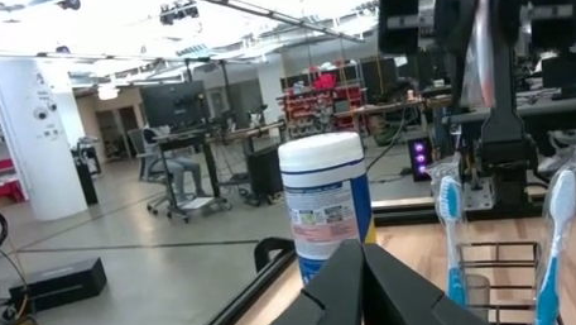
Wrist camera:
Q1. i need the depth for pixel (365,1)
a) 10 ft
b) 16 ft
A1. b) 16 ft

Q2. When you look at this photo, can you tell me which of the two, pixel (204,294) or pixel (330,166), is positioned farther away from the camera that took it?
a) pixel (204,294)
b) pixel (330,166)
A2. a) pixel (204,294)

Q3. So how far is pixel (36,295) from pixel (187,99)?
a) 13 ft
b) 6 ft
c) 3 ft
A3. b) 6 ft

